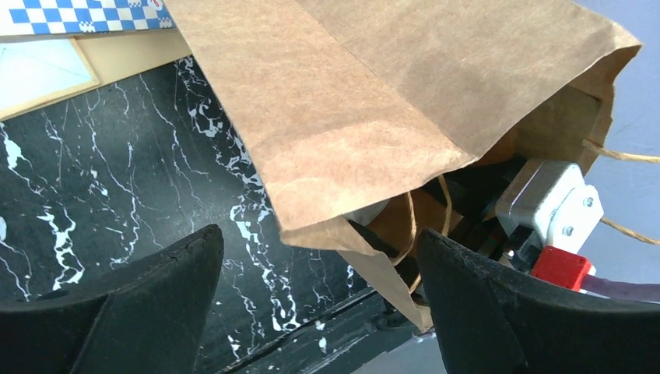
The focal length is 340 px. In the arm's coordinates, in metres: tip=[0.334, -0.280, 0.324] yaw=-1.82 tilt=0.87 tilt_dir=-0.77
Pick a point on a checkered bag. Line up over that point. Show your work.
Checkered bag: at (30, 17)
Going straight down, the gripper lands at: (195, 171)
Offset right in the picture ≈ -0.138 m
Offset up in the picture ≈ 0.148 m
Picture right, in the arm's axes = (cos(yaw), sin(yaw)) = (cos(-1.82), sin(-1.82)) = (-0.247, -0.969)
Picture up, in the arm's axes = (-sin(yaw), cos(yaw)) = (0.969, -0.247)
Move = offset right × picture right + offset up × picture up = -0.138 × (-0.247, -0.969) + 0.148 × (0.969, -0.247) = (0.177, 0.097) m
Target = tip + move = (0.334, -0.280) + (0.177, 0.097) = (0.511, -0.183) m
Distance to move = √(0.177² + 0.097²) = 0.202 m
Lined up before the move (within 0.02 m)? 0.202 ≥ 0.02, so no
